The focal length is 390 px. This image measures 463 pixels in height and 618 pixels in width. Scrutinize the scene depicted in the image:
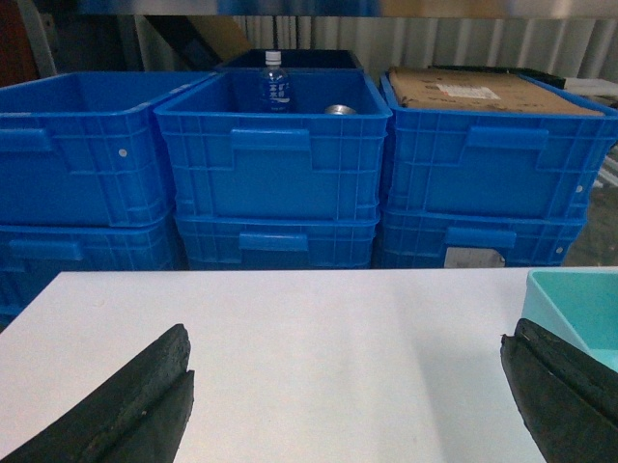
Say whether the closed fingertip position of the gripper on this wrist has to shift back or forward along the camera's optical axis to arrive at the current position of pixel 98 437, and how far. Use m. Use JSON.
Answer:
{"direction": "back", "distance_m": 0.036}

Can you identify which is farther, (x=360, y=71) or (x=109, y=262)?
(x=360, y=71)

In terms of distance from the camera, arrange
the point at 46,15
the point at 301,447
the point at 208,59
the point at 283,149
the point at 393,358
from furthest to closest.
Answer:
the point at 208,59 > the point at 46,15 > the point at 283,149 > the point at 393,358 > the point at 301,447

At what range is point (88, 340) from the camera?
45.2cm

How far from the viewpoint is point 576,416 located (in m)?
0.079

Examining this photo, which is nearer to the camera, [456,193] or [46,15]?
[456,193]

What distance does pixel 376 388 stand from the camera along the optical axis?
1.287 feet

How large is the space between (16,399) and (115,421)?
425 mm

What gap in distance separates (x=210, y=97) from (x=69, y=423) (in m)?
0.730

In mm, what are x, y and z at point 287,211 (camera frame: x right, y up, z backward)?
(-45, 44, -583)

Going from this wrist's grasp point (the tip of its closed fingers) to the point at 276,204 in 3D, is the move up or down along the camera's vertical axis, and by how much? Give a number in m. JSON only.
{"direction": "up", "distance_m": 0.078}

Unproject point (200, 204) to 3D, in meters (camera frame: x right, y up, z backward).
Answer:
(-0.174, 0.054, -0.581)

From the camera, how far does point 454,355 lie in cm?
43.1

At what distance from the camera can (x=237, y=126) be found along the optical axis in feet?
1.680

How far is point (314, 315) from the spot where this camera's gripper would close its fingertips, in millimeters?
394

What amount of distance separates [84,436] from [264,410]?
333 mm

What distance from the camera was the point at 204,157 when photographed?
53.8cm

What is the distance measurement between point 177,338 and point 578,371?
0.087 metres

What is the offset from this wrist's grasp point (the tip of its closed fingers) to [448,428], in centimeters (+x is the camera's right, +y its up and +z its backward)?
(11.0, -14.8, -25.3)

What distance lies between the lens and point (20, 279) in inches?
24.03

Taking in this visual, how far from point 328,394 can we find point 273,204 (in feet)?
0.954

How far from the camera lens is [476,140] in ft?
1.763

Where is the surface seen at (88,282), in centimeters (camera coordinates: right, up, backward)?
(-32.0, -5.7, -54.4)

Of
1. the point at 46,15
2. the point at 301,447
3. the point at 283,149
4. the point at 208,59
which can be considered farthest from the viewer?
the point at 208,59

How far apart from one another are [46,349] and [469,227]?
0.591 m

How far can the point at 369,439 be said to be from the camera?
345 mm

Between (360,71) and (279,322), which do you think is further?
(360,71)
